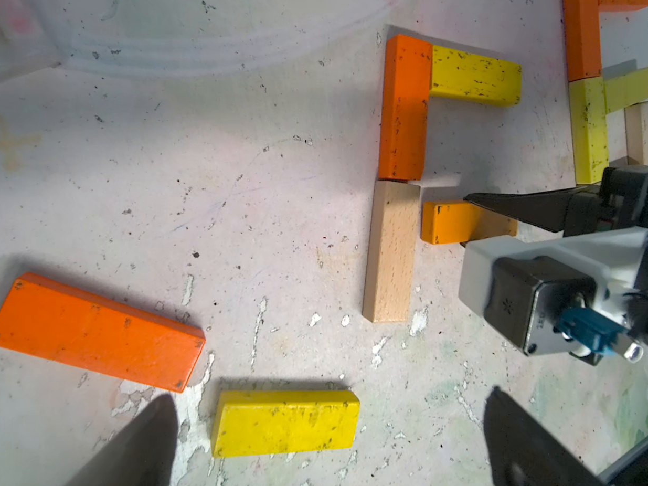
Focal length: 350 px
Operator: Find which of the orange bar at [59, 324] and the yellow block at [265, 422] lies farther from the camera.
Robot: The yellow block.
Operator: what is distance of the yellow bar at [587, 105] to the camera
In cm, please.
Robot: Around 31.5 cm.
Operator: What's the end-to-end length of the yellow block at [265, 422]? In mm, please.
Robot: Around 90 mm.
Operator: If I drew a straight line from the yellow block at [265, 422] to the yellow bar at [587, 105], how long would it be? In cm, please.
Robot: Around 35.1 cm.
